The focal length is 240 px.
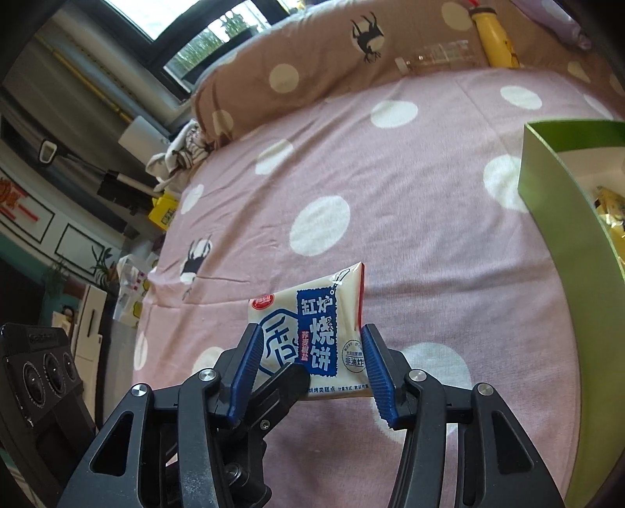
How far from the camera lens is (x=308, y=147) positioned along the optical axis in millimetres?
305

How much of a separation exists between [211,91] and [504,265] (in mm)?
617

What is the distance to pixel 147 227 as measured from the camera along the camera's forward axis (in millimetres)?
1289

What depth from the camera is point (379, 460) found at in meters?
0.115

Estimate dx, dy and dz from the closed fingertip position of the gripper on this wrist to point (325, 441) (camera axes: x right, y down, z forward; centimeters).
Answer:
(0.9, 8.6, 0.9)

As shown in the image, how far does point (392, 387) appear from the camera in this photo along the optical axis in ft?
0.235

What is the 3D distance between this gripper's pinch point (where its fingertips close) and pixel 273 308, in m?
0.027

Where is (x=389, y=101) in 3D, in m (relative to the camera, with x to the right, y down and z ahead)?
(0.112, -0.238, 0.273)

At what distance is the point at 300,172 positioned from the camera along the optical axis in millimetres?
289

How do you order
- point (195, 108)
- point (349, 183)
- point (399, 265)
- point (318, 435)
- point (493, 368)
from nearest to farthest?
point (493, 368)
point (318, 435)
point (399, 265)
point (349, 183)
point (195, 108)

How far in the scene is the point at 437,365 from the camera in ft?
0.428

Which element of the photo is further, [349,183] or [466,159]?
[349,183]

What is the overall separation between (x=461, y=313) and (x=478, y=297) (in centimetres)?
1.7

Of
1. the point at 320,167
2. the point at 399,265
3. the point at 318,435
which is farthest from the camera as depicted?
the point at 320,167

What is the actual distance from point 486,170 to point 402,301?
0.149m

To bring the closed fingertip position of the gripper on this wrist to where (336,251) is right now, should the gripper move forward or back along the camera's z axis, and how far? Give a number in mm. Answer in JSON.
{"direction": "forward", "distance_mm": 84}

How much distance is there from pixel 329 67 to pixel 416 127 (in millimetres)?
275

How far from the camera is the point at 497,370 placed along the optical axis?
0.107 meters

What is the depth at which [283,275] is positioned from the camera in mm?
230

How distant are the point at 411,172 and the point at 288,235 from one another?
14.1 cm

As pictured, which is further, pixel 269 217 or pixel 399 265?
pixel 269 217

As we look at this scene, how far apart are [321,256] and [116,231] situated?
7.926ft

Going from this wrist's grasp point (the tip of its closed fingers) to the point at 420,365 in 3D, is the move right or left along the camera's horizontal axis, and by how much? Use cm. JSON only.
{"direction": "right", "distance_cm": 7.0}

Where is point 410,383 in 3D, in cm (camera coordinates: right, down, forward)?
(3.4, 4.0, 7.1)

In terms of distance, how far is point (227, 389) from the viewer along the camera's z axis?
7.2cm

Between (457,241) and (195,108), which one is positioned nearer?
(457,241)

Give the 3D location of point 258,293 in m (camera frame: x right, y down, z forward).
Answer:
(-0.052, 0.025, 0.235)
